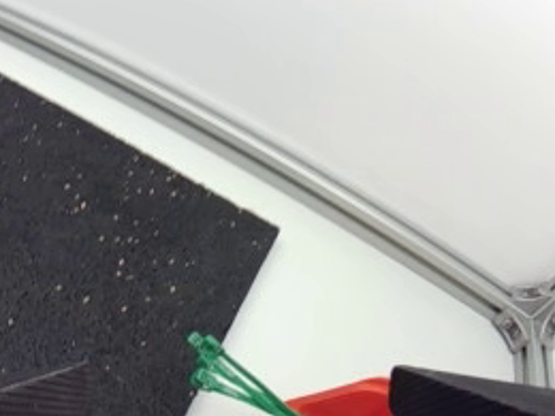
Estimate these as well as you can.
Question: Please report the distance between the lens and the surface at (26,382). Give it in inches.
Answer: 2.7 in

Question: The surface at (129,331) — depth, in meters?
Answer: 0.355 m

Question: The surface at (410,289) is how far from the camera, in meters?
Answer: 0.571 m

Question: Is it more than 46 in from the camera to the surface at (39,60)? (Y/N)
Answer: N

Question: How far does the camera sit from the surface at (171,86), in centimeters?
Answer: 59.4 cm

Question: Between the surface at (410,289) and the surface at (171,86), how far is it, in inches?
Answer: 15.3 in

